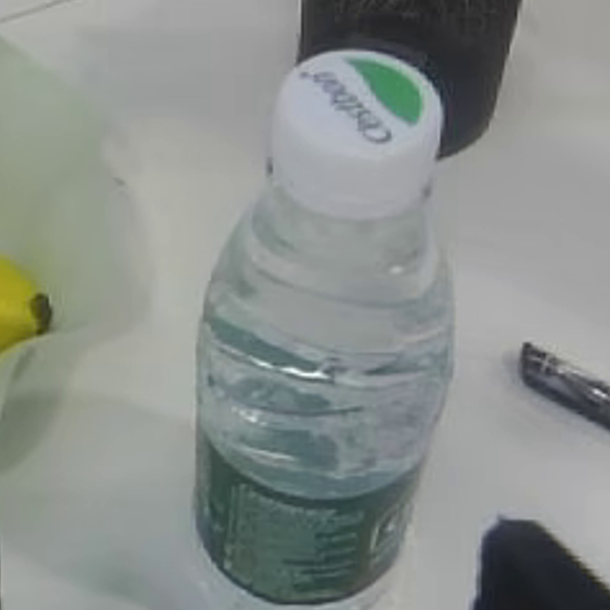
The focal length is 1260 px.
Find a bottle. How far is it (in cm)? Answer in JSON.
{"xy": [328, 297], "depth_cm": 25.6}
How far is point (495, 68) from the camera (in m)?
0.465
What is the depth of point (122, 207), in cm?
46.1
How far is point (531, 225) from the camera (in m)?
0.461
